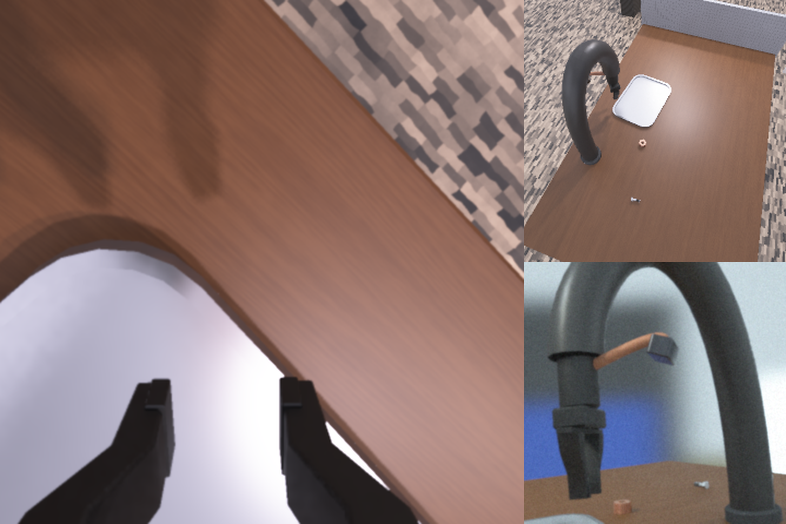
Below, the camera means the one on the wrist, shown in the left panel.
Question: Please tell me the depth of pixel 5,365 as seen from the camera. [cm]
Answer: 24.9 cm.

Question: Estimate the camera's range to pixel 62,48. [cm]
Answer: 21.7 cm.

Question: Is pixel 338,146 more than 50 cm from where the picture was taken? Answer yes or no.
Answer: No.

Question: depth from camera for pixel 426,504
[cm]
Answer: 29.9 cm.

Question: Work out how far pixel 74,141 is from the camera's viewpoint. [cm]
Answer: 22.7 cm.

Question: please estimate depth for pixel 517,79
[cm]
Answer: 117.8 cm.

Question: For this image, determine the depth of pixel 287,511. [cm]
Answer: 28.8 cm.

